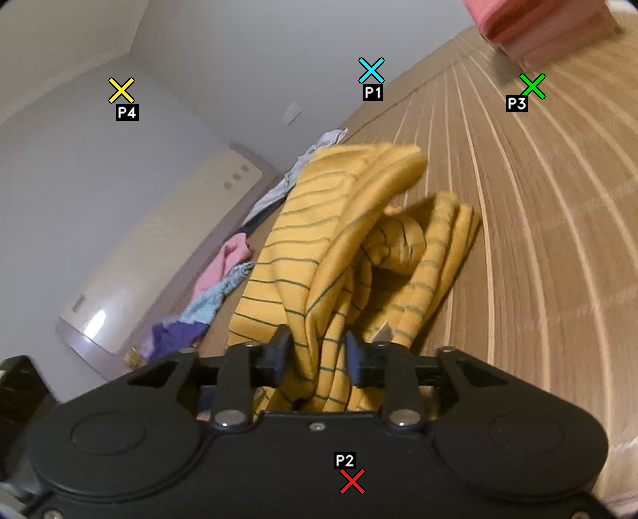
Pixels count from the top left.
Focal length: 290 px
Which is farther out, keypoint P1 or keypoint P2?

keypoint P1

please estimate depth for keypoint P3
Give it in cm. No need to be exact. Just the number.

21

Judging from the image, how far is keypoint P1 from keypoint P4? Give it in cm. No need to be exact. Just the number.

199

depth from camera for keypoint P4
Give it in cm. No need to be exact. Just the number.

175

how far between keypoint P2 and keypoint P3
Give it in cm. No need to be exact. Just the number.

35

